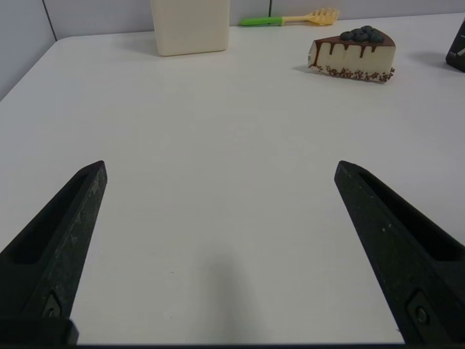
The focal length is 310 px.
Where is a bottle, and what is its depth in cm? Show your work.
Location: (191, 21)
Edges: (154, 27), (228, 27)
Span in the image = 228 - 154 = 74 px
Actual span ≈ 10.8 cm
Depth = focal length × actual span / span in the image = 310 × 10.8 / 74 = 45.2 cm
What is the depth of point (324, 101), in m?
0.351
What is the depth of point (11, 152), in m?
0.310
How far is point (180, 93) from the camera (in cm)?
38.3
